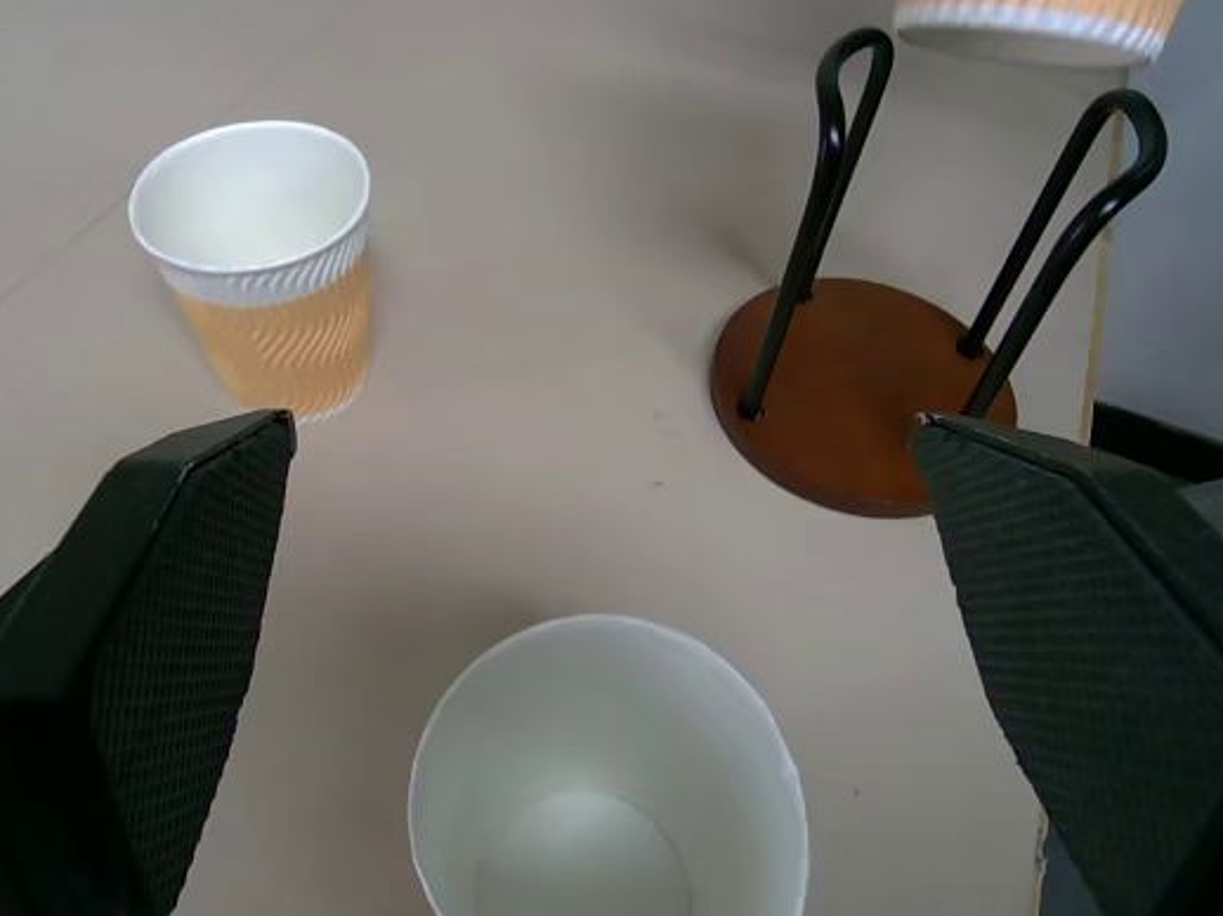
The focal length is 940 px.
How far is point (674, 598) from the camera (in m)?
0.29
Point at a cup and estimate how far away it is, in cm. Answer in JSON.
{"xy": [249, 213], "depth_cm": 32.2}
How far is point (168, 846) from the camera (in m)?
0.07
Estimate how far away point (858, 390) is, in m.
0.33
